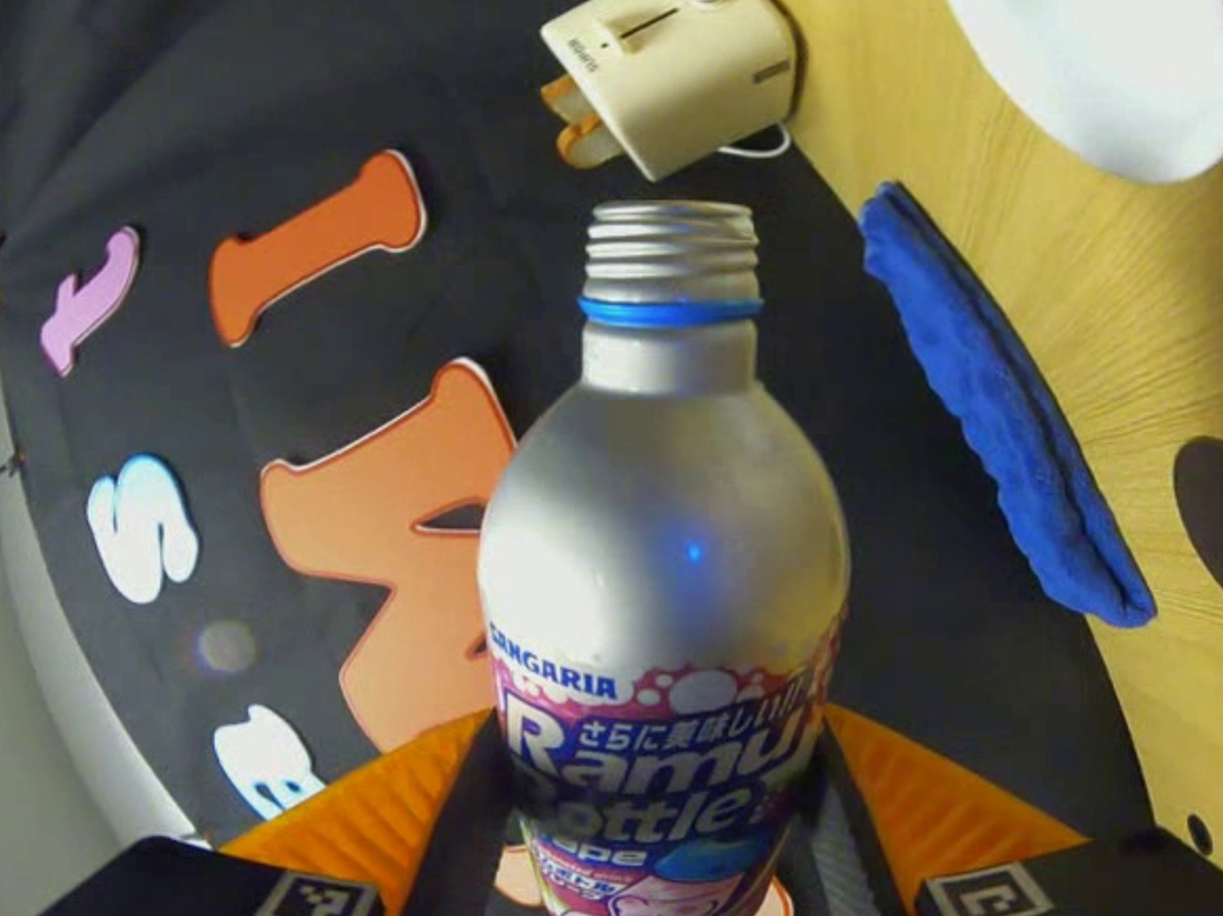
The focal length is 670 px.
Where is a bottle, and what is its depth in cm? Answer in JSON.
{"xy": [666, 529], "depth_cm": 8.5}
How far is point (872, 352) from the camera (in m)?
0.516
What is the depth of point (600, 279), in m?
0.092
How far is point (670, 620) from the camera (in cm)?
8.3
